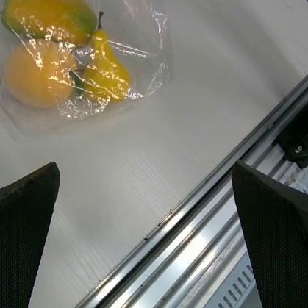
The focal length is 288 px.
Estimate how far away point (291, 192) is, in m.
0.102
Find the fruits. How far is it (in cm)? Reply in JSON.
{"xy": [46, 15], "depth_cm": 33.3}
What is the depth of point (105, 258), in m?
0.339
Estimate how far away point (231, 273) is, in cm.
38.9
